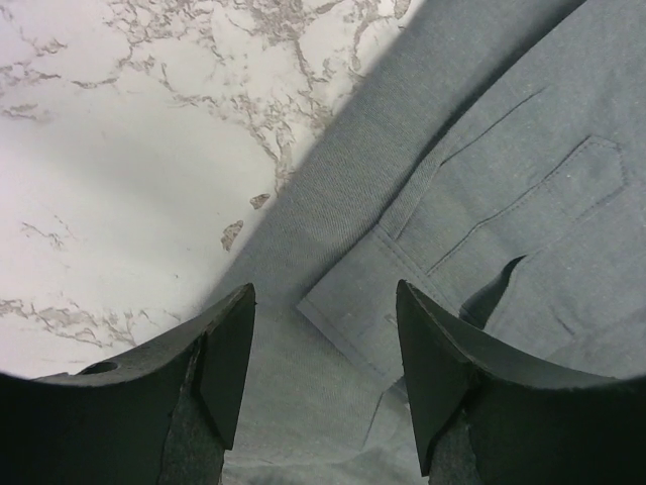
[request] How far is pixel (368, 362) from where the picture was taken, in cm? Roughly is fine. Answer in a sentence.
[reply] From the lens, pixel (368, 362) is about 20 cm away.
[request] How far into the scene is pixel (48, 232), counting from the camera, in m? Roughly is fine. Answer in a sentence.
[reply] The estimated depth of pixel (48, 232) from the camera is 0.18 m.
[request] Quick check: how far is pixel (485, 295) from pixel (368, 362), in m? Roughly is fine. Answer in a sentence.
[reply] The actual distance between pixel (485, 295) and pixel (368, 362) is close to 0.07 m.
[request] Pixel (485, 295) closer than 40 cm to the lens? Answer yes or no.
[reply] yes
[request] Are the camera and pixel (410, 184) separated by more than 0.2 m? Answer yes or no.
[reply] no
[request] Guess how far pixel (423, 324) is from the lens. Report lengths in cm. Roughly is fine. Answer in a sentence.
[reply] Pixel (423, 324) appears at a camera distance of 11 cm.
